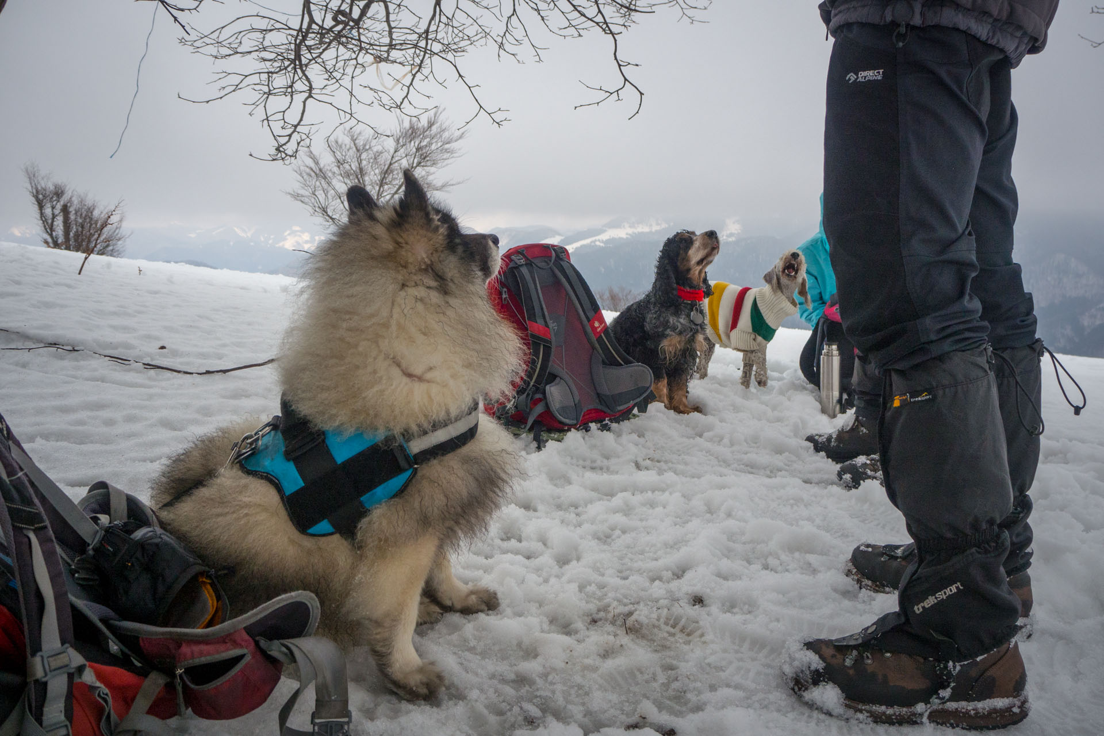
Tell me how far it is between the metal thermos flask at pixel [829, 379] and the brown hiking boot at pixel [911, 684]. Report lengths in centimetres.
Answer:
135.3
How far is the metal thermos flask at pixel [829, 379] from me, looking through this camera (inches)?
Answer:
74.2
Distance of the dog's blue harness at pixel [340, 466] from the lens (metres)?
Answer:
0.699
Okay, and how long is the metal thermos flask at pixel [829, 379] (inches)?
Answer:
9.4
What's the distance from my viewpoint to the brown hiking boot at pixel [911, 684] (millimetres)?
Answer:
668
